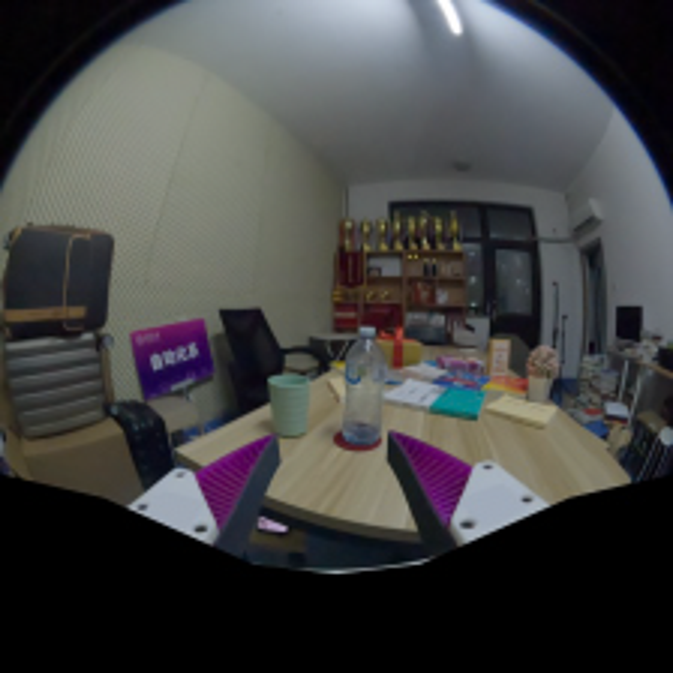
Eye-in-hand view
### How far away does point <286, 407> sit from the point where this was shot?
From the viewpoint of this photo, point <286, 407> is 47 cm away.

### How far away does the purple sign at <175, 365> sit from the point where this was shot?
From the viewpoint of this photo, the purple sign at <175, 365> is 148 cm away.

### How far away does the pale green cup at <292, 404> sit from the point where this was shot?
From the viewpoint of this photo, the pale green cup at <292, 404> is 47 cm away.

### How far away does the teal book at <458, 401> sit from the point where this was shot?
From the viewpoint of this photo, the teal book at <458, 401> is 64 cm away.

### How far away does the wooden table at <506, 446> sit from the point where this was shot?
From the viewpoint of this photo, the wooden table at <506, 446> is 40 cm away.

